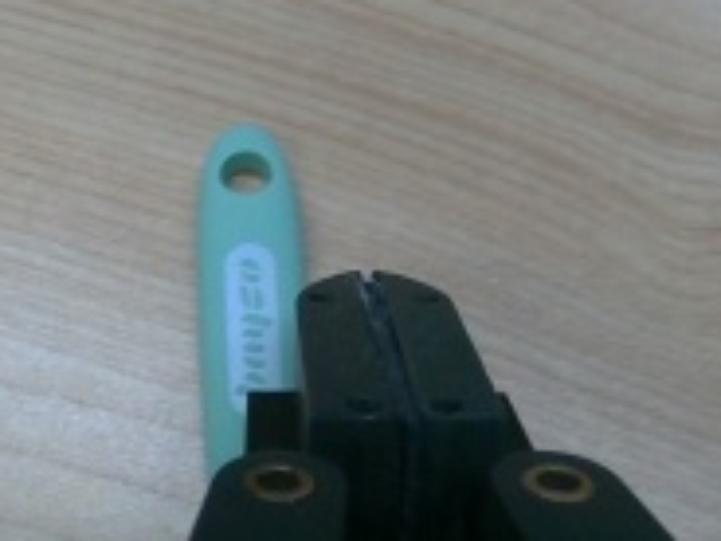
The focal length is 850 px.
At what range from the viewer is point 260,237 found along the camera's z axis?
0.12 m

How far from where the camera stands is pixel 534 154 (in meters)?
0.14

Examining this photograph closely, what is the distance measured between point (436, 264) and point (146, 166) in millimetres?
47

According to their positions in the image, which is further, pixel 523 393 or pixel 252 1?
pixel 252 1

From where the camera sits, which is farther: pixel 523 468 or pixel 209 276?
pixel 209 276

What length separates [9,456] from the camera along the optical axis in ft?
0.37

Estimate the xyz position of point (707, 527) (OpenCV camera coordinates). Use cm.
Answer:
(4.6, 3.5, 11.8)

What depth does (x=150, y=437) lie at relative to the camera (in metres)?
0.12

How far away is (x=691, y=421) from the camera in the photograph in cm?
12.3

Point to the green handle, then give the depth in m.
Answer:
[248,292], 0.111 m

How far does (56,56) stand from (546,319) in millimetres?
88

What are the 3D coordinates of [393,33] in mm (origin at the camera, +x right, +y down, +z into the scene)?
(5, -39, 144)

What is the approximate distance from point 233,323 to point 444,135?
5.0 cm

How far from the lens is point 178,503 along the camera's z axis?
0.366ft

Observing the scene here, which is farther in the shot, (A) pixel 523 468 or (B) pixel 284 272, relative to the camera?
(B) pixel 284 272

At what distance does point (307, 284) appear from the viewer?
0.370 ft

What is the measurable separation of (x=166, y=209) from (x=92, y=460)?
39 millimetres

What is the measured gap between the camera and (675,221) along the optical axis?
0.442 ft
